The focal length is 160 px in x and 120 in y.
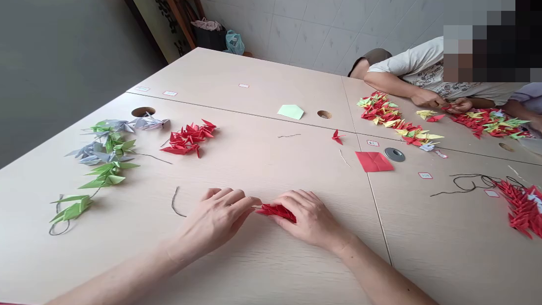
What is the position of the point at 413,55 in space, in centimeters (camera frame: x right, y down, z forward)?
(61.1, -54.9, 63.9)

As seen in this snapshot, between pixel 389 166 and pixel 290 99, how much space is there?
0.419m

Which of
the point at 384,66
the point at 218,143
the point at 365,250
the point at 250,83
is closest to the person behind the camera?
the point at 365,250

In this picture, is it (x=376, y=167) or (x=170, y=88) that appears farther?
(x=170, y=88)

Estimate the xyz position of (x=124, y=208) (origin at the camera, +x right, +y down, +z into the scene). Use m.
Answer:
(-0.261, 0.132, 0.283)

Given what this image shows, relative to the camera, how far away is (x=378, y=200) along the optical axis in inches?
14.06

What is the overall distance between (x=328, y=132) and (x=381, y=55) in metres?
0.678

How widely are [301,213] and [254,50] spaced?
1.963 meters

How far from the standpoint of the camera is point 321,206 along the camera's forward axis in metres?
0.271

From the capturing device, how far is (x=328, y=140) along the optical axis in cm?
45.7

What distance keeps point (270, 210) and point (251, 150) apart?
185mm

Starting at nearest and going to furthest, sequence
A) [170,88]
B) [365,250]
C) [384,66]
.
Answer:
1. [365,250]
2. [170,88]
3. [384,66]

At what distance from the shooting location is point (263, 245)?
0.267 metres

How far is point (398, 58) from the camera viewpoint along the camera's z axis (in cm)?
66.1

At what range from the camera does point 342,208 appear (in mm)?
328

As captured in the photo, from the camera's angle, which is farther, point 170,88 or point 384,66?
point 384,66

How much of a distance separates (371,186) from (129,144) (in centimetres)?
57.4

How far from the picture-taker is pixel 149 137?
37.9 centimetres

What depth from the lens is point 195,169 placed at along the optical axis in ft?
1.103

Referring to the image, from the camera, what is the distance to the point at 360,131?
1.678ft

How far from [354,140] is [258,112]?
0.320 m

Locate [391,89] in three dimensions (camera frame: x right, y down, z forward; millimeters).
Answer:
(557, -386, 698)

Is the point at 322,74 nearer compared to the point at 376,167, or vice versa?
the point at 376,167
